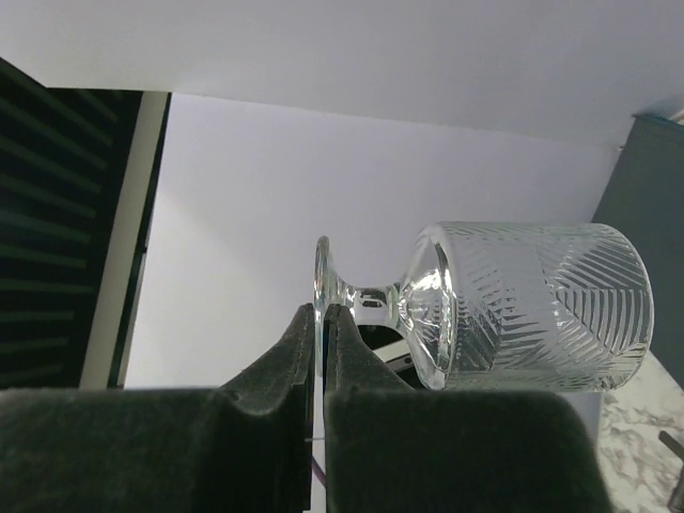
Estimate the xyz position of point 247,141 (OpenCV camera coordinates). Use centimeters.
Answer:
(-20.7, -24.9, 88.2)

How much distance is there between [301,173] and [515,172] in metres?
0.443

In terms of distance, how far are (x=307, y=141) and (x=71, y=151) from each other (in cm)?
214.9

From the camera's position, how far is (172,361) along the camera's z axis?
2.827 ft

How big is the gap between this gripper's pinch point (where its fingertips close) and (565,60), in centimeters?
64.4

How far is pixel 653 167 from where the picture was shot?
0.655m

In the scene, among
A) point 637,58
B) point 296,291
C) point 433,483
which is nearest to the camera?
point 433,483

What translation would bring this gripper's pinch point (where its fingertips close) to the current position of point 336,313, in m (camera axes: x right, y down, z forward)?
(0.003, -0.003, -0.020)

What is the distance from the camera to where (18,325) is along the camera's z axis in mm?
2190

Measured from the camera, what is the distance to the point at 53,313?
2.405m

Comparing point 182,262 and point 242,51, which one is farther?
point 182,262

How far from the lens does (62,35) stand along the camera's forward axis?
0.713 m

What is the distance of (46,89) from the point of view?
7.100 feet

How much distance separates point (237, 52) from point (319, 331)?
0.714 m

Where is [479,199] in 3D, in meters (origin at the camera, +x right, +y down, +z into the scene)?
(0.276, -0.124, 0.862)

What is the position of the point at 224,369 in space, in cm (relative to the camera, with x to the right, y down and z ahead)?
(-24.6, 22.4, 85.5)

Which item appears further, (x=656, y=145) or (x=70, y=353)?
(x=70, y=353)

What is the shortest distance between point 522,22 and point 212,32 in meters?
0.456

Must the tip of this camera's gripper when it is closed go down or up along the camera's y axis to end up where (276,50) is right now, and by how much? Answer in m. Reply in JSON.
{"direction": "up", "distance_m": 0.360}

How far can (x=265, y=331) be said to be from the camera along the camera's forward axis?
2.812 ft

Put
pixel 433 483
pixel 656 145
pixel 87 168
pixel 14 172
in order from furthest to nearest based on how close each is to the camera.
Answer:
pixel 87 168 > pixel 14 172 > pixel 656 145 > pixel 433 483

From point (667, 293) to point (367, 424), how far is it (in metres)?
0.723

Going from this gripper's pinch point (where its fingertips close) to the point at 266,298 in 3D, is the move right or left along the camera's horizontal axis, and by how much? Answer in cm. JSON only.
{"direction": "left", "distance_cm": 15.6}

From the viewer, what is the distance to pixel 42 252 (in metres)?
2.276

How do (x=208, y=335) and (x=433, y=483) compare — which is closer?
(x=433, y=483)

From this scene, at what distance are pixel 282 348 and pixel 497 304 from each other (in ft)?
0.228

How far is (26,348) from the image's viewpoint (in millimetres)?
2255
